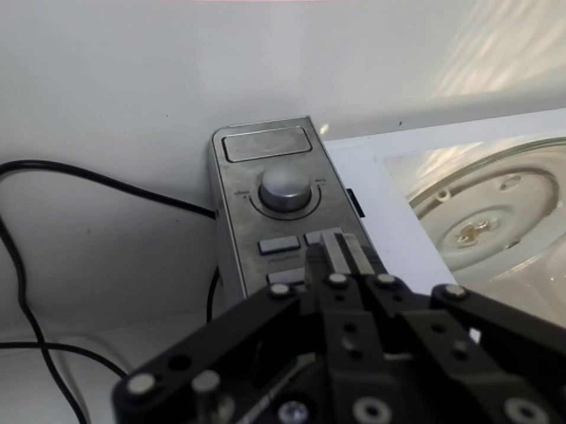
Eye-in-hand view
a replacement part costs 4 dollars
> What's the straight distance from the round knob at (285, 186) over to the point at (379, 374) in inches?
Approximately 6.6 inches.
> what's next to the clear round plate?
the silver control panel is to the left of the clear round plate.
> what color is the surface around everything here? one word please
white
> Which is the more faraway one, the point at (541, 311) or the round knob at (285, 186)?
The point at (541, 311).
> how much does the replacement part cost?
4 dollars
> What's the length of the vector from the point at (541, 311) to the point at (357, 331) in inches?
Approximately 21.8 inches.
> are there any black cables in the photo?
yes, there are
